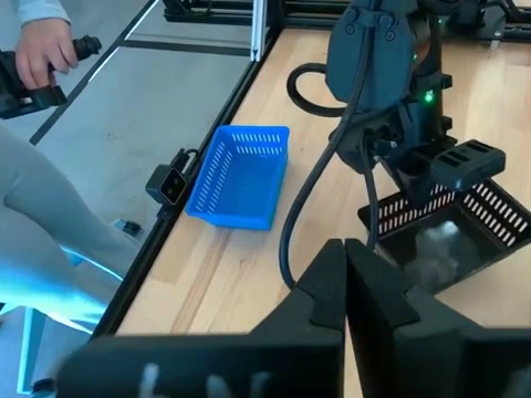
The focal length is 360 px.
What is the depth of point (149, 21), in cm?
246.9
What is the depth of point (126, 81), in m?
2.143
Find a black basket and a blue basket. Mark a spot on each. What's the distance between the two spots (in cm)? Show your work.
Black basket: at (443, 239), depth ≈ 44.1 cm
Blue basket: at (235, 197), depth ≈ 52.9 cm
Gap in the image plane ≈ 27.9 cm
Depth gap = 52.9 - 44.1 = 8.8 cm
Distance = √(gap in the image plane² + depth gap²) = √(27.9² + 8.8²) = 29.3 cm
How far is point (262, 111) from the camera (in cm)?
62.4
